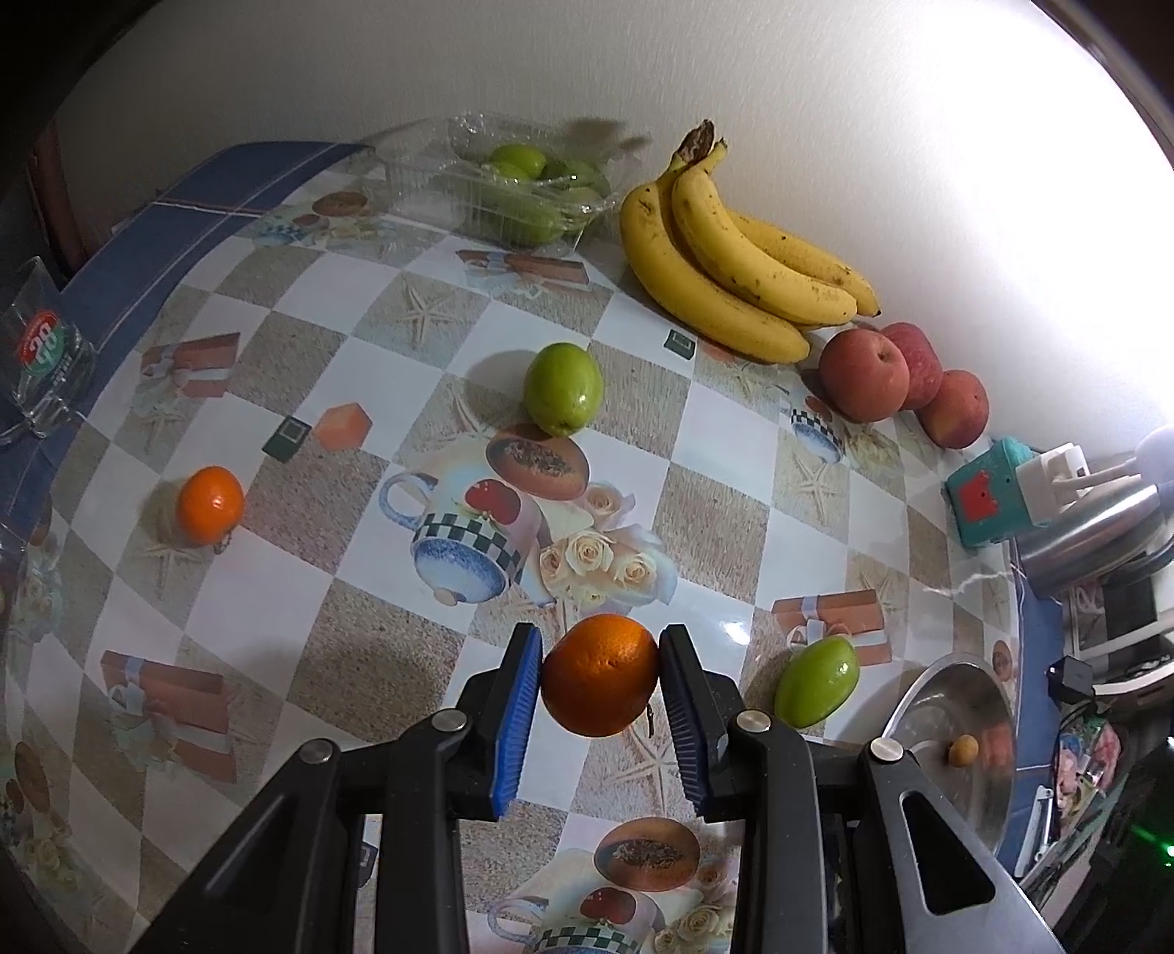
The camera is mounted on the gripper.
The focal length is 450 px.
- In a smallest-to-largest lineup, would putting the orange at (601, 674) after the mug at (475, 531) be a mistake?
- yes
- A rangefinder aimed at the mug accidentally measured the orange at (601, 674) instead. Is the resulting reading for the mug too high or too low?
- too low
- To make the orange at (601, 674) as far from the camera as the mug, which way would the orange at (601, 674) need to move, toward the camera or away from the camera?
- away from the camera
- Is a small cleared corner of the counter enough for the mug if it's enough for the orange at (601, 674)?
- no
